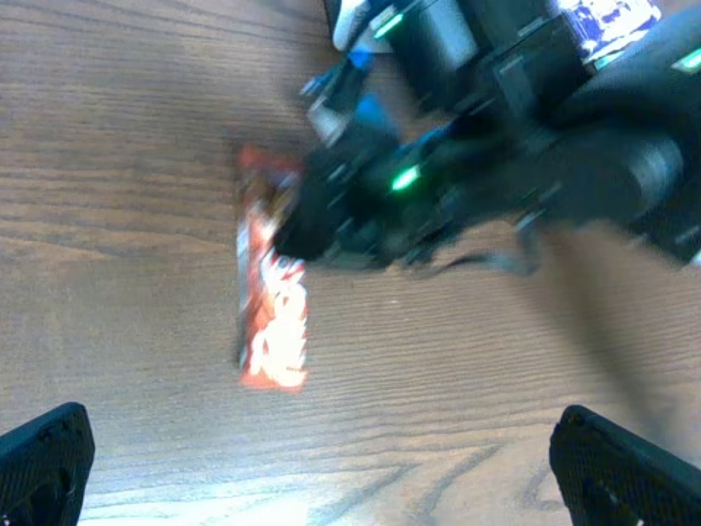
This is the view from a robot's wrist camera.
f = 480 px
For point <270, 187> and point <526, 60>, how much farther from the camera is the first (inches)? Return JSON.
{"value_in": 7.5}
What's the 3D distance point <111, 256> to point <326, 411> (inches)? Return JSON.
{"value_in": 7.7}
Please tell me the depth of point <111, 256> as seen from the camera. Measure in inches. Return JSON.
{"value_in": 13.2}
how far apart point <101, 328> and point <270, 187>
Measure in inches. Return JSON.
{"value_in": 6.6}
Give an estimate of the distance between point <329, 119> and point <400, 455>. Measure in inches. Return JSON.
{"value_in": 10.1}
